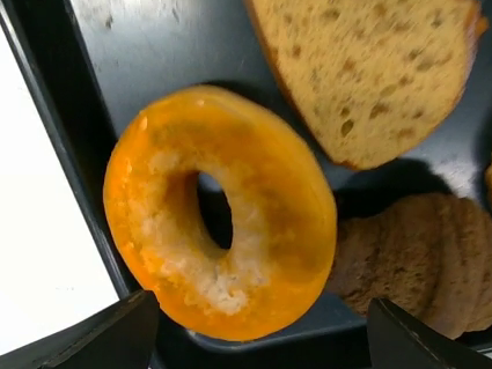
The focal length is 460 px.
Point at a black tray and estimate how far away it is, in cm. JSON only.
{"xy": [107, 41], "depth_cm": 16.9}
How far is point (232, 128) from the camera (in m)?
0.15
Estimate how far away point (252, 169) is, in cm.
15.1
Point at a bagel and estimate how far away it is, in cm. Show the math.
Position in the image: (243, 292)
Edge pixels: (159, 99), (283, 327)
Size in the image = sqrt((283 - 159)^2 + (327 - 99)^2) = 260 px
Real size: about 9.5 cm
Depth = focal length * real size / size in the image = 460 * 9.5 / 260 = 16.8 cm
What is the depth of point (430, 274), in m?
0.18
